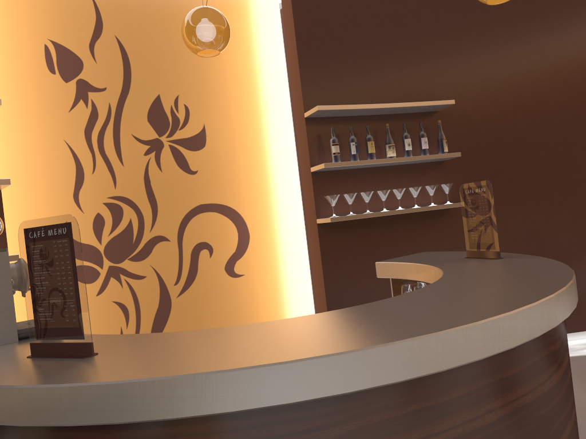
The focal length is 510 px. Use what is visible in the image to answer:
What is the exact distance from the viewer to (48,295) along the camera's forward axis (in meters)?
1.52

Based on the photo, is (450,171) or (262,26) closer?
(450,171)

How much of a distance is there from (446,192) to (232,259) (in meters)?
1.96

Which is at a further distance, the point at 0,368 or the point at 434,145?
the point at 434,145

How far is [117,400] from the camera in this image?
3.82ft

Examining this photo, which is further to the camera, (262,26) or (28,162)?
(262,26)

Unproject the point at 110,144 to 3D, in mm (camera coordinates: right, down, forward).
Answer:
(-1469, -600, 4077)

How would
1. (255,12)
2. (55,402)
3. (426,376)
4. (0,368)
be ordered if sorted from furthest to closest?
(255,12), (0,368), (426,376), (55,402)

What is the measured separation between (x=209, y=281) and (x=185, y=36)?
7.05 feet

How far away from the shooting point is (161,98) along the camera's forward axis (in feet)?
14.1

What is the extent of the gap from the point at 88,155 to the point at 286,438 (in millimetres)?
3359

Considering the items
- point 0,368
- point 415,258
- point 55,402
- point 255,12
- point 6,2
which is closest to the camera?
point 55,402

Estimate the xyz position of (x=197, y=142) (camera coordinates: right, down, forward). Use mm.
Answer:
(-840, -679, 4445)

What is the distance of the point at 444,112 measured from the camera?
4.52 meters

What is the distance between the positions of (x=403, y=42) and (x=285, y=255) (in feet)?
7.18

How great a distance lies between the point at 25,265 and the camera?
1.55 m

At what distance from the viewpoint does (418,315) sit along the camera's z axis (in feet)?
4.89

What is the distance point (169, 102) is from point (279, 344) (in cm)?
345

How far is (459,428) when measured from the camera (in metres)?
1.35

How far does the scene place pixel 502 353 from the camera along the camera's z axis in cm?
145

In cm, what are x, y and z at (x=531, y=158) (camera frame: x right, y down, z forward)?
(219, -56, 464)

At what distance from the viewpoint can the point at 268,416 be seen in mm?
1209

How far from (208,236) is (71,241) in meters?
2.98
